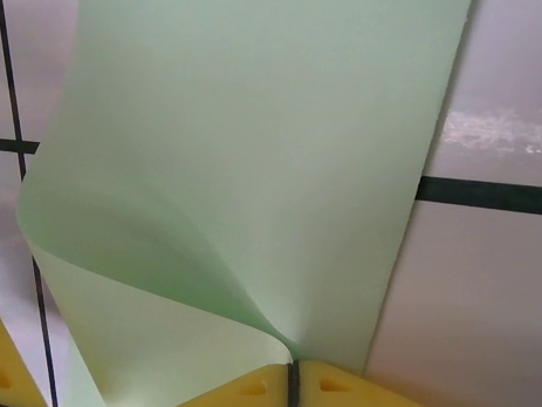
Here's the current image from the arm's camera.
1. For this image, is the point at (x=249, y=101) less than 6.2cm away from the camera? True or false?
false
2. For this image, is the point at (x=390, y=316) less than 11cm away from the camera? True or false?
true
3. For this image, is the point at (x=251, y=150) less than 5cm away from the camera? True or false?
false
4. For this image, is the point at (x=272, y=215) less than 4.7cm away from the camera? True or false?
false
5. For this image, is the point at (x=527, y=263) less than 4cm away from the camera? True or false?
false
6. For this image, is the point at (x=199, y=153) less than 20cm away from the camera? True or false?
true
